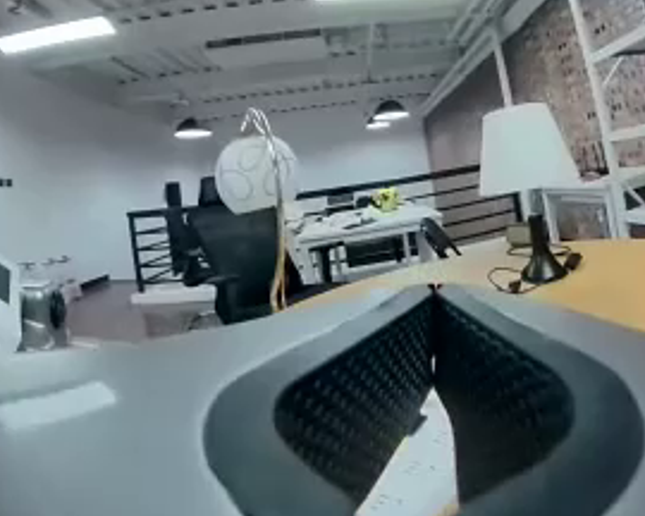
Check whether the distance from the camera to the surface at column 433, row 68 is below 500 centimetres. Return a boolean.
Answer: True
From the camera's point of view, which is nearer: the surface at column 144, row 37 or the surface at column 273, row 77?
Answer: The surface at column 144, row 37
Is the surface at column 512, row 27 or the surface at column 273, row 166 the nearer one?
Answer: The surface at column 273, row 166
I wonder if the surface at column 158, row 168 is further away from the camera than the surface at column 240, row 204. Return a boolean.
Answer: True
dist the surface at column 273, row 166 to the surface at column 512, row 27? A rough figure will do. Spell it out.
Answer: Three hundred thirty centimetres
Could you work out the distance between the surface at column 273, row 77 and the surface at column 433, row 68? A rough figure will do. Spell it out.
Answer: Two hundred eleven centimetres
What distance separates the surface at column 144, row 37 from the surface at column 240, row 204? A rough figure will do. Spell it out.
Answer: Three hundred fifty centimetres
